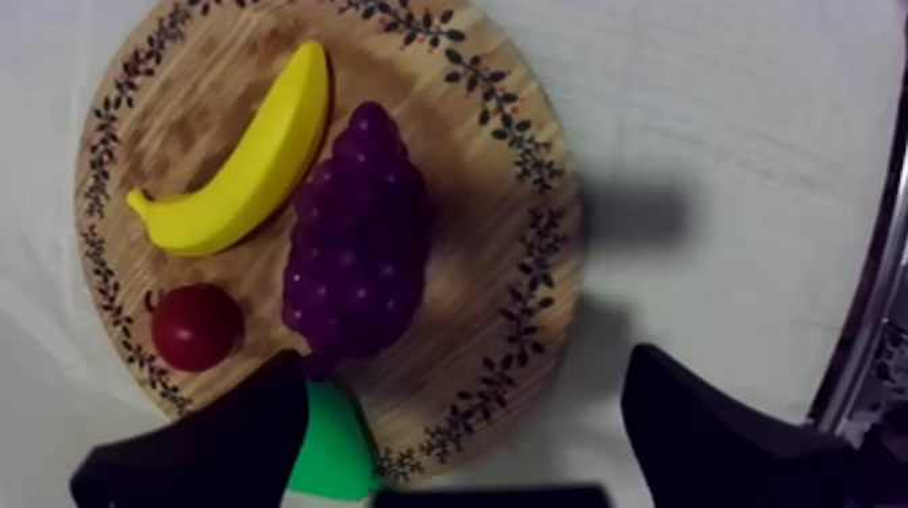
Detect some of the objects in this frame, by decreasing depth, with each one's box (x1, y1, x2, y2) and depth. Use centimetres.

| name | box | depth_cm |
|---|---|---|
| round wooden board | [74, 0, 581, 484] | 26.7 |
| yellow toy banana | [127, 42, 330, 255] | 23.2 |
| purple toy grapes | [282, 103, 430, 377] | 22.4 |

